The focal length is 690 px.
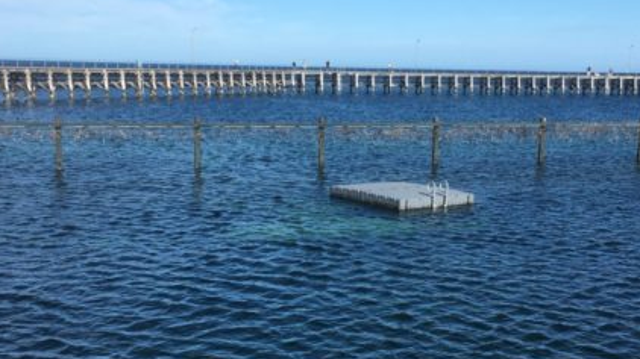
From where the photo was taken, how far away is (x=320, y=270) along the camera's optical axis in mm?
26816

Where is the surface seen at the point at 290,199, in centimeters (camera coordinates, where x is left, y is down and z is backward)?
(172, 116, -4058)

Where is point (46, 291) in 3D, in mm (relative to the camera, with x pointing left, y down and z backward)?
(9358, 3840, -23980)

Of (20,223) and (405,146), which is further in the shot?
(405,146)

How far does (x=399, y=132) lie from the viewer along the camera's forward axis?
68.8m

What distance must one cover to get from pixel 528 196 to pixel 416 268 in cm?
1779

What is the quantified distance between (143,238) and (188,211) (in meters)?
6.01

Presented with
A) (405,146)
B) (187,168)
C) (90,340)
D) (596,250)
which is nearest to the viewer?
(90,340)

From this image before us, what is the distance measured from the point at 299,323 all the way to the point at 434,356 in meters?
4.51

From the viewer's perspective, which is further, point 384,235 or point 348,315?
point 384,235

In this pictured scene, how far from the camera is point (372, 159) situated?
57.8 meters

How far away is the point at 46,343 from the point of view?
64.6 ft

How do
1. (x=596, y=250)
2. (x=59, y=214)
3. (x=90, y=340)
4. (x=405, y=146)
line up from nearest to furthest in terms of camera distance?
(x=90, y=340) < (x=596, y=250) < (x=59, y=214) < (x=405, y=146)

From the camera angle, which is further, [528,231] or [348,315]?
[528,231]

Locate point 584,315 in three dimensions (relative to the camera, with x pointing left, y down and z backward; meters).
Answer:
(-8.59, 4.43, -22.22)

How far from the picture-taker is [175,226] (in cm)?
3384

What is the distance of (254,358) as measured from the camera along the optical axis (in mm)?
18895

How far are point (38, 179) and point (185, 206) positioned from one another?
13553 mm

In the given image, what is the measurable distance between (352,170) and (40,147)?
29.2 meters

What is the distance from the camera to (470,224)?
3445 centimetres

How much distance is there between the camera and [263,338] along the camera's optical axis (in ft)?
66.4

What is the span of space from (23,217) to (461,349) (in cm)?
2462

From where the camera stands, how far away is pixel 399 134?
228ft
